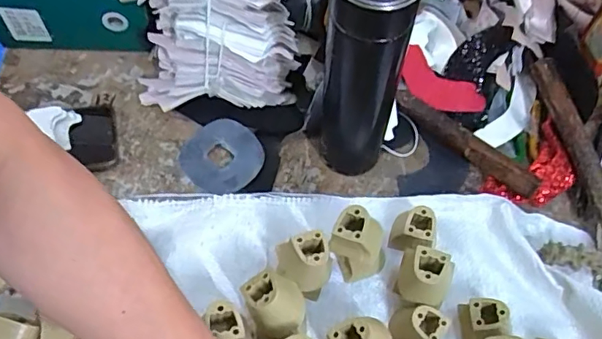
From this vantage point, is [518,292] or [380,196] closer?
[518,292]

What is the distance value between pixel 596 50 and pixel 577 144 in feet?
0.31

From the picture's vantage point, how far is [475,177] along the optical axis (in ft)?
1.79

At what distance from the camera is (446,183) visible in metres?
0.53

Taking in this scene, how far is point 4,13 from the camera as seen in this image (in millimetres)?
562

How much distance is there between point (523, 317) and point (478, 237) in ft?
0.27

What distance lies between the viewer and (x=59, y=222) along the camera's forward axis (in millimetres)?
265

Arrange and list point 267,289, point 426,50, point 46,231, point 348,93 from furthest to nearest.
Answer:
point 426,50 → point 348,93 → point 267,289 → point 46,231

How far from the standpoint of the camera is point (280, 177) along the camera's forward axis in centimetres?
54.0

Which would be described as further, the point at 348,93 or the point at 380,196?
the point at 380,196

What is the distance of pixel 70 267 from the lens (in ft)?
0.88

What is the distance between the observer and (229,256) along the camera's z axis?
1.558 ft

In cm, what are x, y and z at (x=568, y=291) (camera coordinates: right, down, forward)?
(23.8, 10.9, 45.2)

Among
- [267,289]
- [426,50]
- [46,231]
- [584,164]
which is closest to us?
[46,231]

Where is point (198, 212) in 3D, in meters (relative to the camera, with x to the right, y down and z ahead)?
(-0.097, 0.041, 0.498)

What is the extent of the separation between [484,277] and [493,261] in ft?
0.06

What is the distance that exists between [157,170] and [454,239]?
30.2 cm

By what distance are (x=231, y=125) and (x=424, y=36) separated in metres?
0.23

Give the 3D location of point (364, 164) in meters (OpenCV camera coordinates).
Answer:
(0.067, -0.005, 0.542)

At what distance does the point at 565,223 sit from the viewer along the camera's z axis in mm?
508

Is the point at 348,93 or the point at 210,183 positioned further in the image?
the point at 210,183

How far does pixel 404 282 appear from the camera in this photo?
0.44 meters

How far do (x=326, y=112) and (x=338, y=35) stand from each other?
0.13 metres
